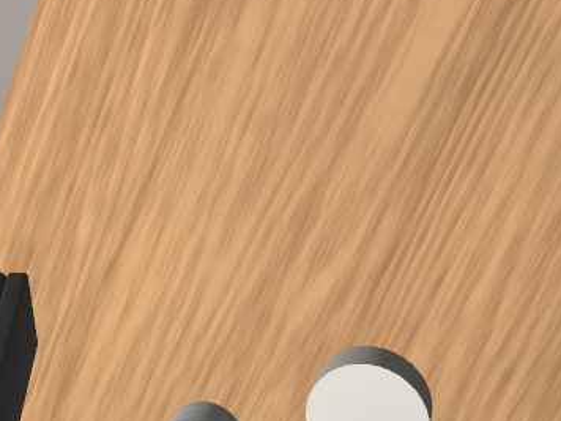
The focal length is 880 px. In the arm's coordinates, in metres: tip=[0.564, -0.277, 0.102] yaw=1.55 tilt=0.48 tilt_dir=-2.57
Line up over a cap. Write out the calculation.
Cap: at (369, 412)
Where the gripper would land: (424, 107)
Gap right in the picture ≈ -0.008 m
Gap up in the picture ≈ -0.079 m
Picture right, in the arm's axes = (cos(yaw), sin(yaw)) = (cos(1.55), sin(1.55)) = (0.021, 1.000)
Picture up, in the arm's axes = (-sin(yaw), cos(yaw)) = (-1.000, 0.021)
Move = gap right × picture right + gap up × picture up = -0.008 × (0.021, 1.000) + (-0.079) × (-1.000, 0.021) = (0.079, -0.010) m
Goal = tip + move = (0.564, -0.277) + (0.079, -0.010) = (0.643, -0.287) m
Length of the move = √(0.079² + (-0.010)²) = 0.080 m
Lined up already (within 0.02 m)? 0.080 ≥ 0.02, so no
